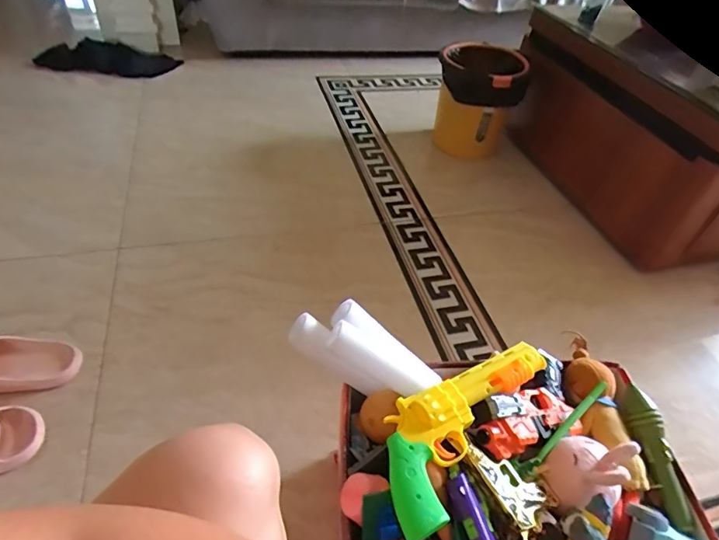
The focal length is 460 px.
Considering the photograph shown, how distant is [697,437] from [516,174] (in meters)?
0.896

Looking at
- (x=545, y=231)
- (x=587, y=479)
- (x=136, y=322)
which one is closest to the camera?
(x=587, y=479)

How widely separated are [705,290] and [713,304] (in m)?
0.054

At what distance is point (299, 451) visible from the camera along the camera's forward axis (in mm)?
774

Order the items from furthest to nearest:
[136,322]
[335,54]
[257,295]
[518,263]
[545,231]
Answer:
[335,54]
[545,231]
[518,263]
[257,295]
[136,322]

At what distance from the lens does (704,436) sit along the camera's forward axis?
875 millimetres

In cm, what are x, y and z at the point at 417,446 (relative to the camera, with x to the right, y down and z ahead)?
(5.9, 17.8, 46.7)

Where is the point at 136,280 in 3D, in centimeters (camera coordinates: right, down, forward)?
(-50.0, 2.4, 103.1)

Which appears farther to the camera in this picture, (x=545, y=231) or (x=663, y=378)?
(x=545, y=231)

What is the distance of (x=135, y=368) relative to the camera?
2.856 ft

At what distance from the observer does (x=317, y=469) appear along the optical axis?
76.3 centimetres

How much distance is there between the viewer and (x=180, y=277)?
3.449 ft

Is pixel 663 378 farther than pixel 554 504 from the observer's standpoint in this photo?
Yes

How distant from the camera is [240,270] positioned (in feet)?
3.495

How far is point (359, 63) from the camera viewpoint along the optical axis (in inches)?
76.61

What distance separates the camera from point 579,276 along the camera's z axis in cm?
122.0

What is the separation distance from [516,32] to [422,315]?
172.8 cm

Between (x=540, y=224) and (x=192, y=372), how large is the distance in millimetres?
1072

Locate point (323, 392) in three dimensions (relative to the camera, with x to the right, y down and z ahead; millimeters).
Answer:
(-65, 220, 828)

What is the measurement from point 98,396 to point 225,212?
2.110 feet

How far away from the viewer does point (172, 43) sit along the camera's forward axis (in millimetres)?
1900

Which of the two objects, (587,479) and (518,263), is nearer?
(587,479)

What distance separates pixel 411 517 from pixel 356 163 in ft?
3.771
